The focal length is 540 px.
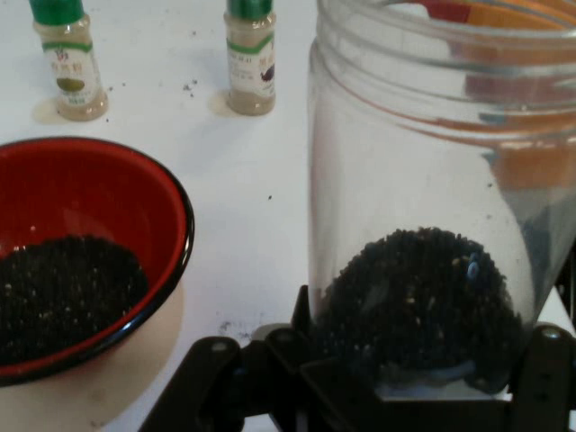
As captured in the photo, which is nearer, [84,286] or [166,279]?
[166,279]

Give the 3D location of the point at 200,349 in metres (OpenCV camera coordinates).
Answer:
(-0.021, 0.032, 0.129)

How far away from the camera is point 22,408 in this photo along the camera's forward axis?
0.880 ft

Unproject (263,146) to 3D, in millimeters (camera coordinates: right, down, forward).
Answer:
(-19, -53, 413)

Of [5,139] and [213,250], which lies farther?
[5,139]

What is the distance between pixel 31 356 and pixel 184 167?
0.17 metres

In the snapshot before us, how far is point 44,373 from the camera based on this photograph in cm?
21.9

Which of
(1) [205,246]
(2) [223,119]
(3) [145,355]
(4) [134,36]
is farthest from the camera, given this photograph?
(4) [134,36]

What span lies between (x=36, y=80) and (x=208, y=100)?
0.491 feet

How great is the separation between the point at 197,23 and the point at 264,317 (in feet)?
1.15

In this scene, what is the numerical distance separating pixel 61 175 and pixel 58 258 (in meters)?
0.05

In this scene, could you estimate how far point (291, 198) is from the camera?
0.38m

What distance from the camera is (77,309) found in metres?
0.30

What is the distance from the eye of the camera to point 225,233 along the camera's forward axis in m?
0.35

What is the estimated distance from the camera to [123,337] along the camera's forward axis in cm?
23.1

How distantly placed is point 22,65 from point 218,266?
294mm

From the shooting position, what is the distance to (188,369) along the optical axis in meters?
0.12

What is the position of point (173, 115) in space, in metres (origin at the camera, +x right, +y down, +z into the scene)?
(-0.093, -0.081, 0.438)

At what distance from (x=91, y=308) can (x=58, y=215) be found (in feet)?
0.21

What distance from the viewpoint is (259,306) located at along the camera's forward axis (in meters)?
0.31

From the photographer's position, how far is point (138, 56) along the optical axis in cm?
49.8

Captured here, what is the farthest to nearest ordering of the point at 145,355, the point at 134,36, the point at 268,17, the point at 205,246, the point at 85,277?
1. the point at 134,36
2. the point at 268,17
3. the point at 205,246
4. the point at 85,277
5. the point at 145,355
